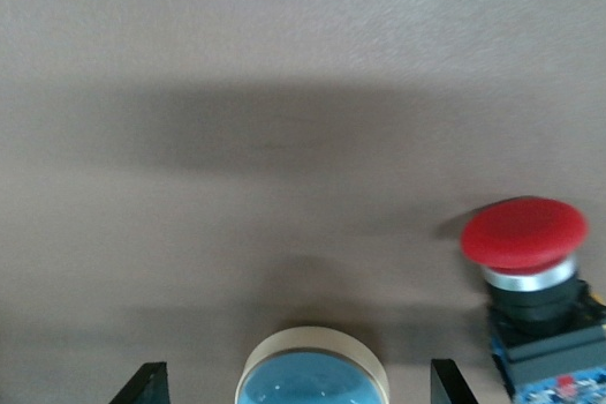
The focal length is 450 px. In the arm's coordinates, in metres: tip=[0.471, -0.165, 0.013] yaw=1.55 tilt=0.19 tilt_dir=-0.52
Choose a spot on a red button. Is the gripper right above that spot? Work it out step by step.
Red button: pixel (522, 236)
Going straight down, the gripper lands at: (299, 368)
Offset right in the picture: about 0.070 m
Offset up in the picture: about 0.056 m
Picture right, in the arm's axes = (cos(yaw), sin(yaw)) = (cos(1.55), sin(1.55)) = (0.021, 1.000)
Picture up, in the arm's axes = (-sin(yaw), cos(yaw)) = (-1.000, 0.021)
Move = offset right * picture right + offset up * picture up = 0.070 * (0.021, 1.000) + 0.056 * (-1.000, 0.021) = (-0.055, 0.071) m
Goal = tip + move = (0.471, -0.165) + (-0.055, 0.071) = (0.416, -0.094) m
Length of the move = sqrt((-0.055)^2 + 0.071^2) = 0.090 m
Lined up (within 0.02 m)? 0.090 >= 0.02, so no
